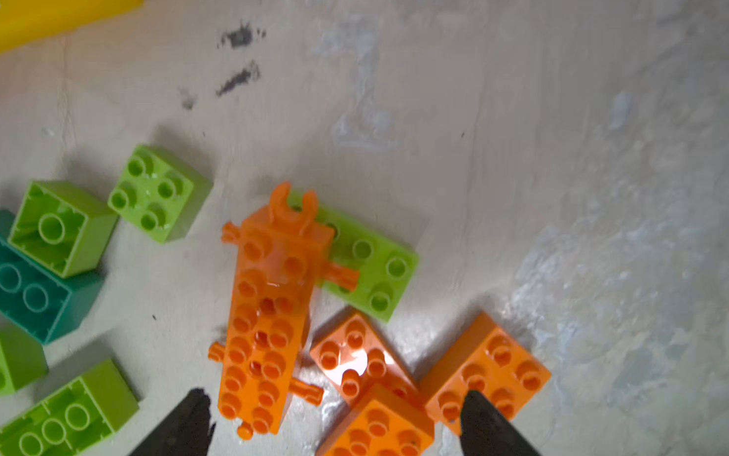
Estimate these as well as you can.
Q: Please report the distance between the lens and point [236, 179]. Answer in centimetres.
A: About 16.1 cm.
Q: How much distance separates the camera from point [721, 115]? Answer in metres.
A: About 0.159 m from the camera.
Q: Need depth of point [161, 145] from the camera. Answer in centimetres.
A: 15.9 cm.
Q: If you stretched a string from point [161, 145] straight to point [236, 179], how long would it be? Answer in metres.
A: Estimated: 0.042 m.
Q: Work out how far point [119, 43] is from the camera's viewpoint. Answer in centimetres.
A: Its depth is about 15.4 cm.
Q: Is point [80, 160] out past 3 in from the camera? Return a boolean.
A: true
